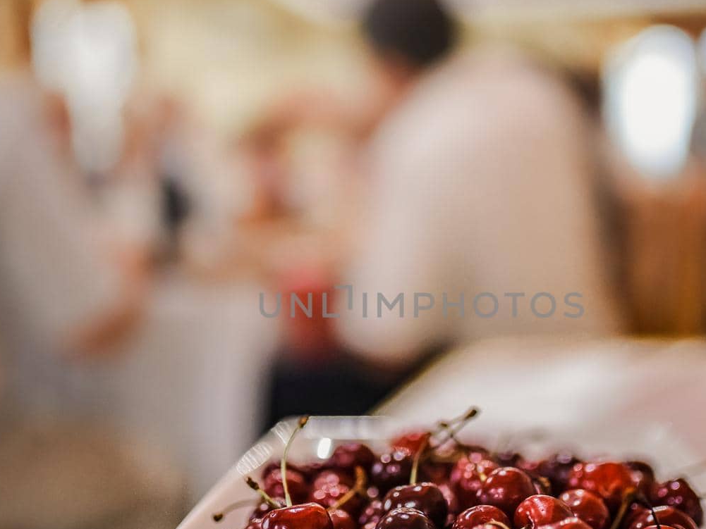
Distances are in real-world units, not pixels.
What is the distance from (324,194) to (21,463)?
4329 millimetres

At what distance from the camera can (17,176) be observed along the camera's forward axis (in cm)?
131

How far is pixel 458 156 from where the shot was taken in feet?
4.30

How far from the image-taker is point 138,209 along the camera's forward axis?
4.31m

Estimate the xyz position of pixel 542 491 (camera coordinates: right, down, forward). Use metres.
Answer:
(0.10, 0.12, 0.42)

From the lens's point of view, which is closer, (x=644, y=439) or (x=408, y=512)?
(x=408, y=512)

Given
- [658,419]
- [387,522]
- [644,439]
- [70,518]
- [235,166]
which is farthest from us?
[235,166]

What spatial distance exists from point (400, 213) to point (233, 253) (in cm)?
108

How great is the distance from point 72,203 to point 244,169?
3.78 metres

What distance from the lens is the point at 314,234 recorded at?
2378mm

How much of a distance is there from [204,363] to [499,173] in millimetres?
785

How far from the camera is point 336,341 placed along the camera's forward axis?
1.42 meters

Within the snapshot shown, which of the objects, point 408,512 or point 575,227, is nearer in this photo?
point 408,512

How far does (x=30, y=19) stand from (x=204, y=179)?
1.57 metres

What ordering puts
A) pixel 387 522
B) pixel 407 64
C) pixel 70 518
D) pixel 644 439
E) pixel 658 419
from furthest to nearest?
pixel 407 64 → pixel 70 518 → pixel 658 419 → pixel 644 439 → pixel 387 522

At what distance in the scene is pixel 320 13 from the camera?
6.34 m

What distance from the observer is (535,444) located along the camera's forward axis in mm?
609

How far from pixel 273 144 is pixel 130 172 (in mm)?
1167

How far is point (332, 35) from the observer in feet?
21.9

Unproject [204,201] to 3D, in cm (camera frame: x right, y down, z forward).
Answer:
(-86, -37, 474)

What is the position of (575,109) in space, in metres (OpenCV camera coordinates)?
(0.40, -0.28, 1.41)

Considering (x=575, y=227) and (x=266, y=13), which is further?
(x=266, y=13)

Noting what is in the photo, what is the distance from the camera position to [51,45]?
407cm
